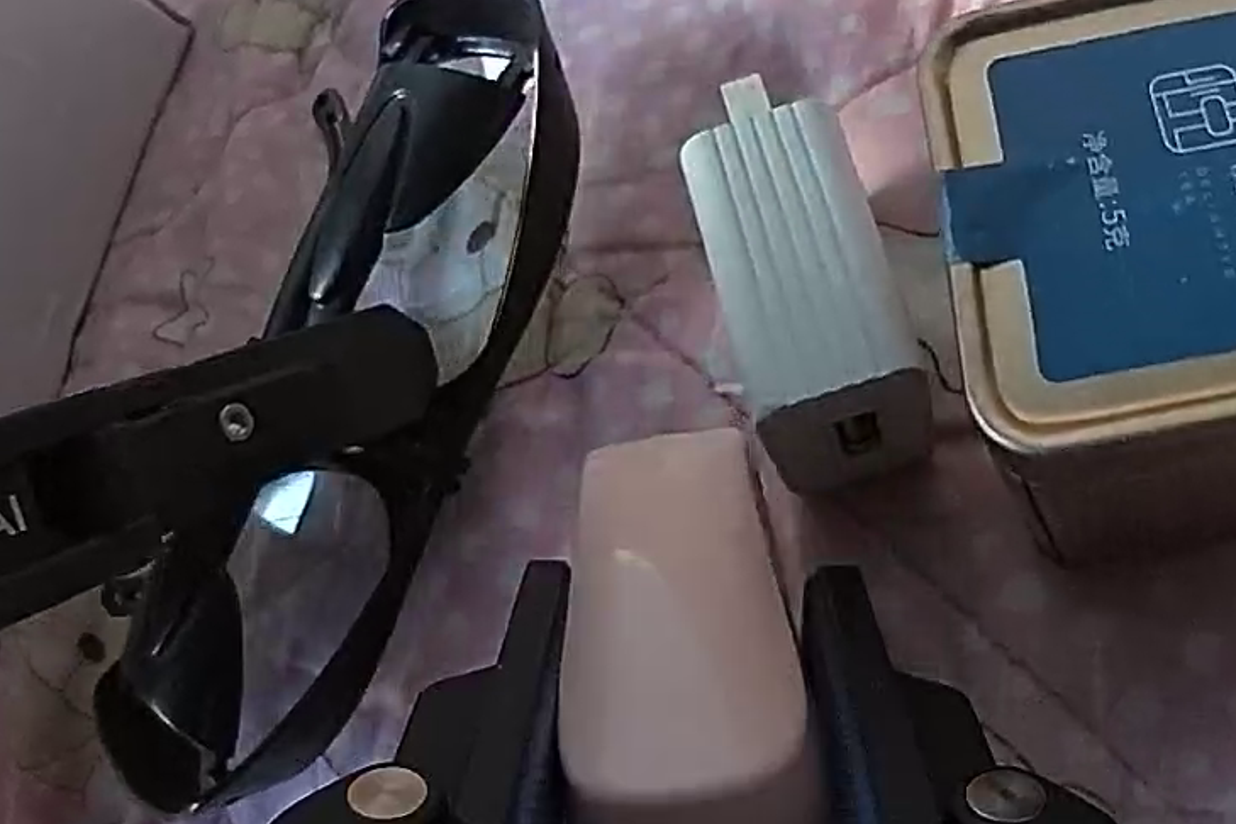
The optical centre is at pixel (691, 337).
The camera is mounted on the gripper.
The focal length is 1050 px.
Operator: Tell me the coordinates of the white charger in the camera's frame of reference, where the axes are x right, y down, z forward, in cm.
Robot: (1.7, 0.5, 11.7)
